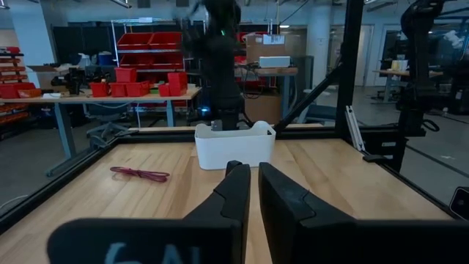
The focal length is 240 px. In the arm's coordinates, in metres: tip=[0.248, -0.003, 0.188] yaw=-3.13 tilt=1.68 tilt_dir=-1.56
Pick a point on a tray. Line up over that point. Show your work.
Tray: at (234, 143)
Going straight down, the gripper lands: below the picture
Offset right in the picture ≈ -0.015 m
Offset up in the picture ≈ 0.427 m
Picture right, in the arm's axes = (cos(yaw), sin(yaw)) = (cos(-3.13), sin(-3.13)) = (-1.000, -0.012)
Picture up, in the arm's axes = (-sin(yaw), cos(yaw)) = (0.012, -1.000)
Move = offset right · picture right + offset up · picture up = -0.015 · (-1.000, -0.012) + 0.427 · (0.012, -1.000) = (0.020, -0.427) m
Goal = tip + move = (0.248, -0.003) + (0.020, -0.427) = (0.268, -0.430) m
Length of the move = √(0.020² + (-0.427)²) = 0.427 m
Lined up already (within 0.02 m)? 0.427 ≥ 0.02, so no
